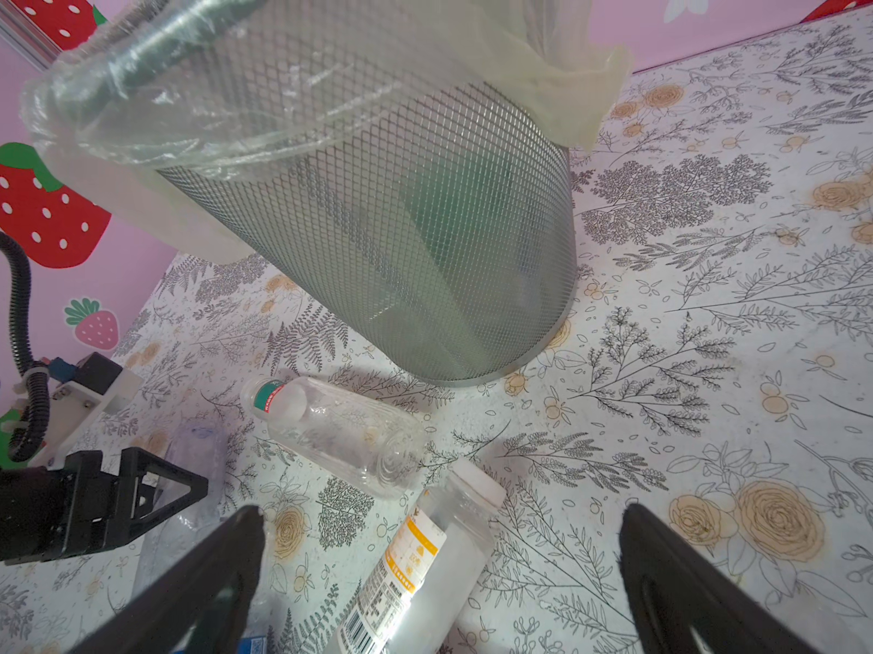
Operator: Is the white-capped bottle near 417,589 less than 0.3 m away from the gripper tips or not? (yes/no)
Robot: yes
